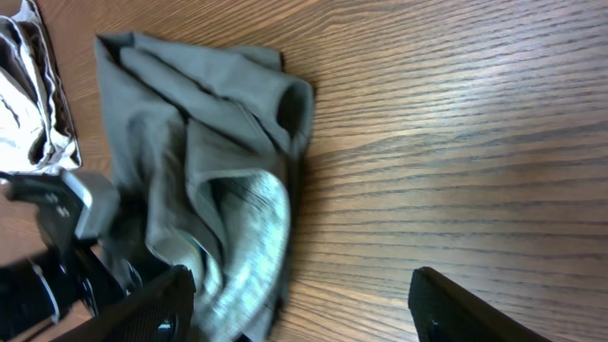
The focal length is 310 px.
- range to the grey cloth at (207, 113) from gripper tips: 203 mm.
